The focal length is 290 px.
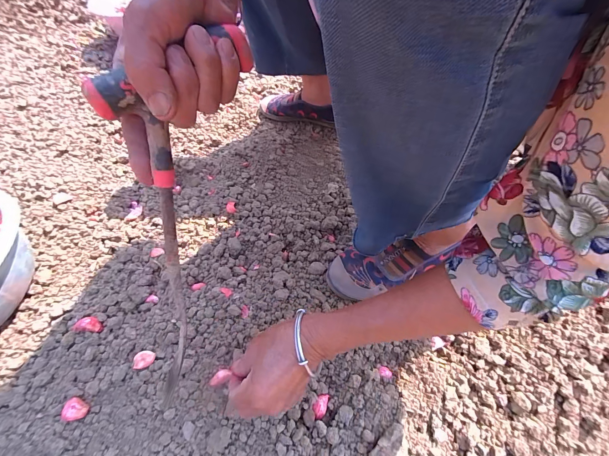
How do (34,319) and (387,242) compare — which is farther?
(34,319)

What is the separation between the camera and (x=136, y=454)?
0.34 meters

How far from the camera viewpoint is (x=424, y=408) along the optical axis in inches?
13.52

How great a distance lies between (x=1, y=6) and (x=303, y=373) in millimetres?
1929

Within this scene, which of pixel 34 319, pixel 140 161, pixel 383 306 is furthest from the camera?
pixel 34 319

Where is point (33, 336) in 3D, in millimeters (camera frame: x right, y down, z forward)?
(-411, 165, 434)

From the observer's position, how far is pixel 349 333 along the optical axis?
0.874 feet

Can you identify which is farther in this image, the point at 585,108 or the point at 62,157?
the point at 62,157

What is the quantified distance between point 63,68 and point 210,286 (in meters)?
1.03

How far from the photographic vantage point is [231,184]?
1.873 feet

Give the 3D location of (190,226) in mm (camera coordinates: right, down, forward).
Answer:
(-211, -4, 528)

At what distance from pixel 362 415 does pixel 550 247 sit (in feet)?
0.93

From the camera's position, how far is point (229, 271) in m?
0.46

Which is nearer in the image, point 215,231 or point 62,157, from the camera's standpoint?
point 215,231

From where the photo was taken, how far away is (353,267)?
0.43 meters

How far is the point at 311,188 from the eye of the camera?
564 millimetres

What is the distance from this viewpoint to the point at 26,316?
1.467 feet

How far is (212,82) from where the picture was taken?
0.663 ft

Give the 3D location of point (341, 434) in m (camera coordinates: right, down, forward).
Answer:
(0.043, 0.243, 0.335)

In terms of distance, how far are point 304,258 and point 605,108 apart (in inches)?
15.16

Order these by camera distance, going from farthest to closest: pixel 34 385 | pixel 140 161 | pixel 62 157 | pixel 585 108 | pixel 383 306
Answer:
pixel 62 157
pixel 34 385
pixel 383 306
pixel 140 161
pixel 585 108

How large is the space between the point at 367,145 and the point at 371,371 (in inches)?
11.75

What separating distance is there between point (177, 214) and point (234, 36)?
1.307ft
